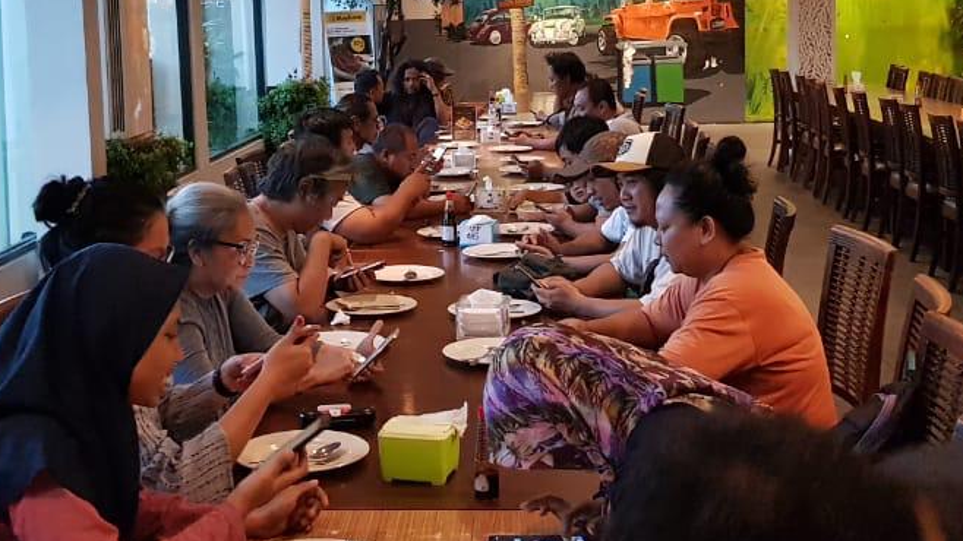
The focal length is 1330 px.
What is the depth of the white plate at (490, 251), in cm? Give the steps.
Opposite edges: (461, 253), (520, 250)
True size: about 21.0 cm
Size in the image = sqrt((520 - 461)^2 + (253 - 250)^2) = 59 px
Depth = focal length * true size / size in the image = 1330 * 21.0 / 59 = 473.4 cm
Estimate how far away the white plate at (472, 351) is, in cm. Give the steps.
Opposite edges: (441, 350), (500, 346)
True size: about 14.0 cm
Size in the image = sqrt((500 - 441)^2 + (350 - 346)^2) = 59 px
Depth = focal length * true size / size in the image = 1330 * 14.0 / 59 = 315.6 cm
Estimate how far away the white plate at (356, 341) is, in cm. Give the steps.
Opposite edges: (318, 333), (385, 340)
True size: about 17.1 cm
Size in the image = sqrt((385 - 318)^2 + (340 - 333)^2) = 67 px
Depth = focal length * true size / size in the image = 1330 * 17.1 / 67 = 339.4 cm
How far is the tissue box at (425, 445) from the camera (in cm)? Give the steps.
Opposite edges: (378, 450), (460, 450)
True size: about 14.3 cm
Size in the image = 460 - 378 = 82 px
Depth = focal length * true size / size in the image = 1330 * 14.3 / 82 = 231.9 cm
